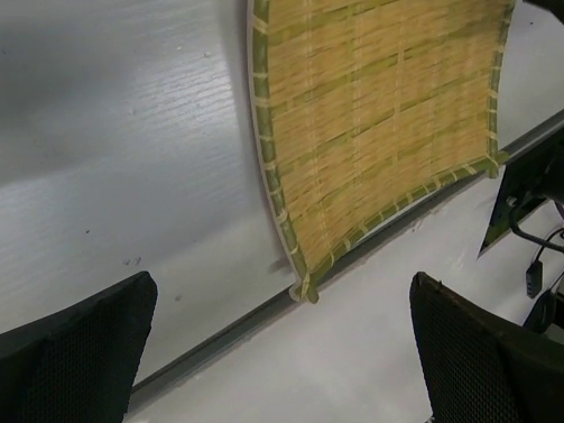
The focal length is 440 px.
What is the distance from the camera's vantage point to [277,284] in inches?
11.44

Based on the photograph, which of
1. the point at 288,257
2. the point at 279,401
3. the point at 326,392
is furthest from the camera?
the point at 326,392

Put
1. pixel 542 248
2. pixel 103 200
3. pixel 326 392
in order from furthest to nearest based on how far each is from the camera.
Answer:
pixel 542 248 → pixel 326 392 → pixel 103 200

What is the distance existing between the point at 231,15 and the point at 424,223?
0.815 ft

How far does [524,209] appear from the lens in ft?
1.697

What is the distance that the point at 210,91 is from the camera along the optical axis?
19.4 centimetres

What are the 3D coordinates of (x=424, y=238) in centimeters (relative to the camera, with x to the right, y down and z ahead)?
(12.5, 2.4, 38.1)

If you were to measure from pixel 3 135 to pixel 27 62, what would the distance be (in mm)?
26

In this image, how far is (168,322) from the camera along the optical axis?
0.244 metres

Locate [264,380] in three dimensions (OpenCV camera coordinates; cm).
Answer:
(-1.3, 12.7, 32.5)

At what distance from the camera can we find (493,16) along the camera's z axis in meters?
0.292

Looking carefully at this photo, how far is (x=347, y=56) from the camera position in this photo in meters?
0.230

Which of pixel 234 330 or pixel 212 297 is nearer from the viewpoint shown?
pixel 212 297

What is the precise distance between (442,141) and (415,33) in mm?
95

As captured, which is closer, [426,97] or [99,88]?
[99,88]

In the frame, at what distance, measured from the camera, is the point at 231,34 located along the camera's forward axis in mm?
188

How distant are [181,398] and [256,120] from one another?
0.179 m

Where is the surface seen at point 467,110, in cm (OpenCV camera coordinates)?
(13.7, -7.5, 32.4)

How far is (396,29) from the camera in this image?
0.244m

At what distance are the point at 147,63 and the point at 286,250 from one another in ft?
0.419

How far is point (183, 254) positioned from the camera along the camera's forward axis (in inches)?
8.96

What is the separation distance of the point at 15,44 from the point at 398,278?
328 mm
